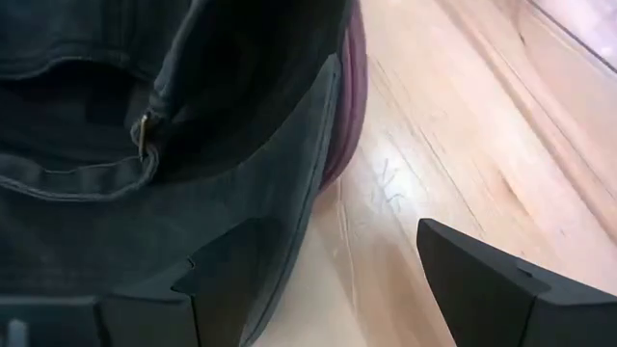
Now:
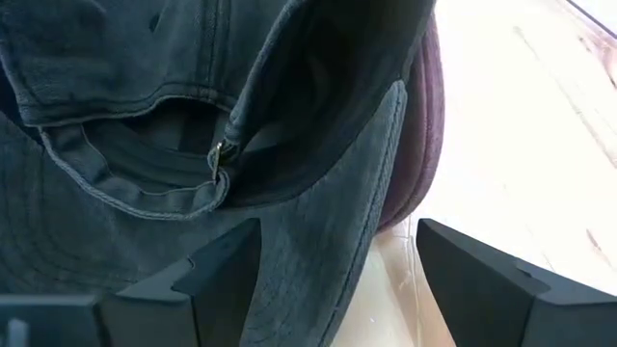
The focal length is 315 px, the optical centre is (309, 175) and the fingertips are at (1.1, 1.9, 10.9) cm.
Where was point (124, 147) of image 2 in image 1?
[10, 117]
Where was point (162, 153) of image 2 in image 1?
[62, 124]
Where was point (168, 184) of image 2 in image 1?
[72, 159]
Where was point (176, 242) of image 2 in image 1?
[92, 226]
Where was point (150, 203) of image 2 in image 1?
[58, 183]
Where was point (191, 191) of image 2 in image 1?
[109, 167]
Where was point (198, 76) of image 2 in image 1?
[105, 36]
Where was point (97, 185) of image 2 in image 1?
out of view
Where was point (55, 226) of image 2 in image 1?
out of view
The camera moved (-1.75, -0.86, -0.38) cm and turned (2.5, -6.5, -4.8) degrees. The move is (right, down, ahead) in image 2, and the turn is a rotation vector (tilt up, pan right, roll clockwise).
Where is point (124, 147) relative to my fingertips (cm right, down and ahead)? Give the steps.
Match in image 1: (10, 117)
Lens distortion: small
Corrected for the turn = (10, 117) rotated by (-2.5, 6.5, 4.8) degrees = (78, 115)
Parallax in x = 78 - 124 = -46 px
Pixels from centre = 78 - 309 = -231 px
Depth = (focal length * move right - pixels from centre * move ahead) / parallax = (315 * (-1.75) - (-231) * (-0.38)) / (-46) = (-551.25 - 87.78) / (-46) = -639.03 / (-46) = 13.9 cm
Right of the camera = (x - centre x) * depth / focal length = (124 - 309) * 13.9 / 315 = -8.2 cm
Down from the camera = (y - centre y) * depth / focal length = (147 - 175) * 13.9 / 315 = -1.2 cm
Offset = (right, down, depth) - fingertips = (-8.2, -1.2, 13.9) - (1.1, 1.9, 10.9) = (-9.3, -3.1, 3.0) cm
Between the fingers? no
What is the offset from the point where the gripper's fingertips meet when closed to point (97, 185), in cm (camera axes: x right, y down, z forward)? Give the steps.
Match in image 1: out of view, so can't triangulate
Estimated depth ≈ 12.1 cm
Right of the camera = (x - centre x) * depth / focal length = (97 - 309) * 12.1 / 315 = -8.1 cm
Down from the camera = (y - centre y) * depth / focal length = (185 - 175) * 12.1 / 315 = 0.4 cm
Offset = (right, down, depth) - fingertips = (-8.1, 0.4, 12.1) - (1.1, 1.9, 10.9) = (-9.2, -1.5, 1.2) cm
Between the fingers? no
